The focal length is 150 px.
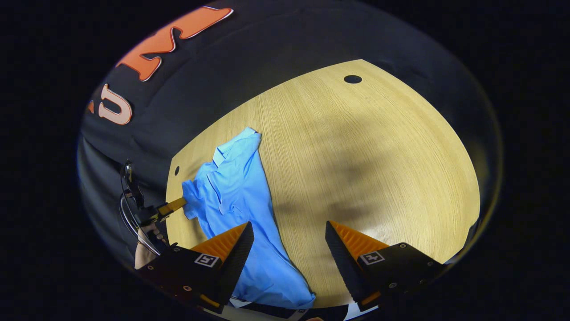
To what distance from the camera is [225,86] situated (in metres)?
0.399

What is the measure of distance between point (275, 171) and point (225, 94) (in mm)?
392

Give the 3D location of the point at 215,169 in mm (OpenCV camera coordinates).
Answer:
(-214, 19, 394)

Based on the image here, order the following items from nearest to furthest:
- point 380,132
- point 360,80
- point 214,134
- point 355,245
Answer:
point 355,245, point 380,132, point 360,80, point 214,134

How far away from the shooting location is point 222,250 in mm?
83

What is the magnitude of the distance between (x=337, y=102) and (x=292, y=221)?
12.68 inches

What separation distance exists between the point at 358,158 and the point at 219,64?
0.475 meters

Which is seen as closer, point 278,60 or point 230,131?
point 278,60

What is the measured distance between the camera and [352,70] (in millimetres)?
333

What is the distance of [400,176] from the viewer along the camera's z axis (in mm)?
186

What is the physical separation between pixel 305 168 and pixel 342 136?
0.106 metres

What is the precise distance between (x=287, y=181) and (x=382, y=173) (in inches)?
7.24

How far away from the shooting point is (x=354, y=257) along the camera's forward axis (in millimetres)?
70

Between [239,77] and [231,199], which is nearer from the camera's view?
[231,199]

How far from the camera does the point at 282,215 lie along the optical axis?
0.258 metres

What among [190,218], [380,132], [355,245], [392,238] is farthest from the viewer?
[190,218]

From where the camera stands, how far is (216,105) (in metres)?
0.473

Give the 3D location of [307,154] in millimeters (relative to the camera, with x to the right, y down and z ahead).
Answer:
(45, -23, 288)

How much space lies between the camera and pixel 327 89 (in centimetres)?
34.3

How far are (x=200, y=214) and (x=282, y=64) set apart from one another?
60.5 cm

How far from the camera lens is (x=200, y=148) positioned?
20.82 inches

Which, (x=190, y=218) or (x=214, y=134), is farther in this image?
(x=214, y=134)

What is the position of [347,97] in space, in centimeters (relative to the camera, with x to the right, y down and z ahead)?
(15.5, -19.1, 30.1)
